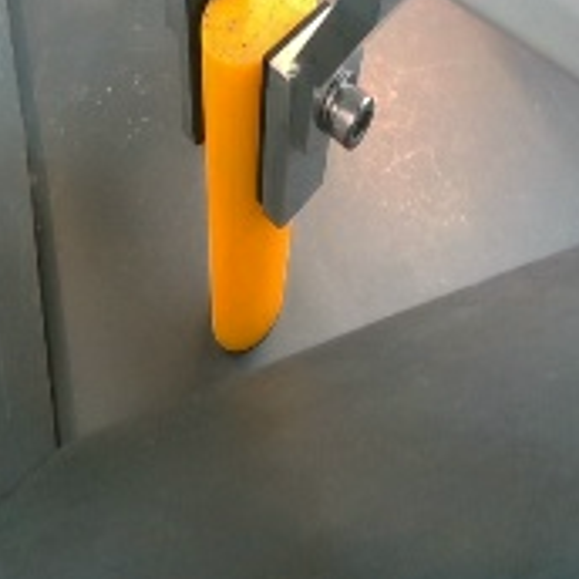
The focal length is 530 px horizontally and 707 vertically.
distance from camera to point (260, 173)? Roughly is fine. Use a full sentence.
Point (260, 173) is at a depth of 14 cm.

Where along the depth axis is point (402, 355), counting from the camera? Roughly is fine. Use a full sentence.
Looking through the camera, point (402, 355) is about 17 cm away.

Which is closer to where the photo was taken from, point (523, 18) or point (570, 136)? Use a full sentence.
In the comparison between point (523, 18) and point (570, 136), the closer to the camera is point (523, 18).

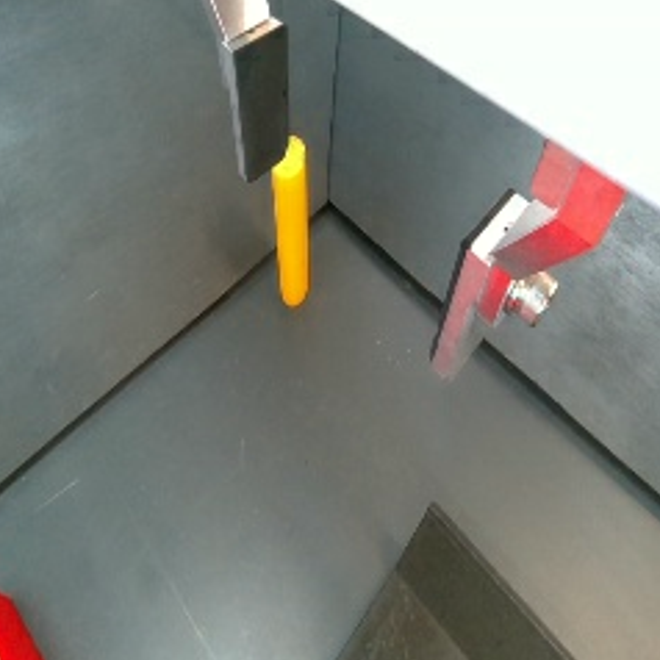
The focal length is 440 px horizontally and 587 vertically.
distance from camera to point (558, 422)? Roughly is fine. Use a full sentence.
Point (558, 422) is at a depth of 32 cm.

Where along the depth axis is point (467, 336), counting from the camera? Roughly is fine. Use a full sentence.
Looking through the camera, point (467, 336) is about 12 cm away.

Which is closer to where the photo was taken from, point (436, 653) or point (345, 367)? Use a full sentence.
In the comparison between point (436, 653) and point (345, 367), the closer to the camera is point (436, 653).

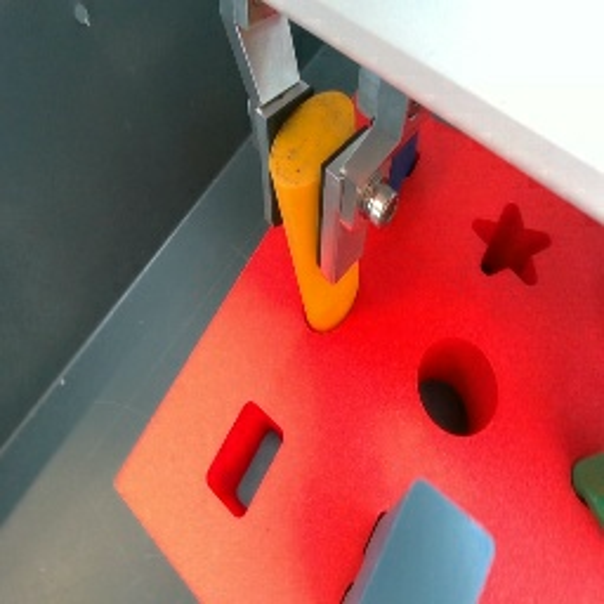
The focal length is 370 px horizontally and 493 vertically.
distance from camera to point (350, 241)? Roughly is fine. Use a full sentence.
Point (350, 241) is at a depth of 13 cm.

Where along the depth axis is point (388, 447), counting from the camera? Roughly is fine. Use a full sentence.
Looking through the camera, point (388, 447) is about 16 cm away.

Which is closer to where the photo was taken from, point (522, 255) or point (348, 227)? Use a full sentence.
In the comparison between point (522, 255) and point (348, 227), the closer to the camera is point (348, 227).

